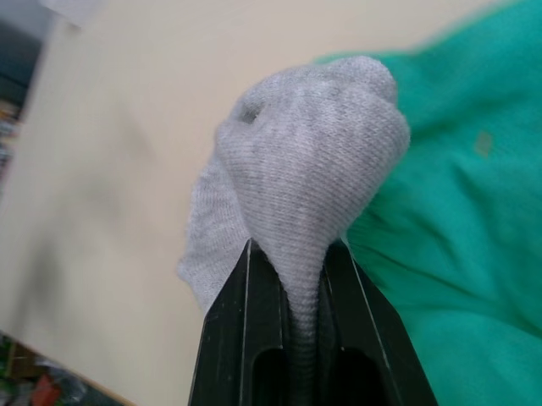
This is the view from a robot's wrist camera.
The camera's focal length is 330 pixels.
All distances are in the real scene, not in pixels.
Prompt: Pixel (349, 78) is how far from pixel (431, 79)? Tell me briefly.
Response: I'd say 8.7 cm.

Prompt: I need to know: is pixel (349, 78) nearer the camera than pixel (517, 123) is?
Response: yes

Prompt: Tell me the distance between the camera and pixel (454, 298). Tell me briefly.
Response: Close to 12.9 cm.

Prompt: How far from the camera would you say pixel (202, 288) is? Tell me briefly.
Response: 12.6 cm from the camera.

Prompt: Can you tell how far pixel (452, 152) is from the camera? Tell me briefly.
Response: It's about 13.6 cm away.

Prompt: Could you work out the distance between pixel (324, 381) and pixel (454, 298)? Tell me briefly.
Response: Looks like 9.3 cm.

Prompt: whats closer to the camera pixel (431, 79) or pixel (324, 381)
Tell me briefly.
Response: Pixel (324, 381) is nearer the lens.

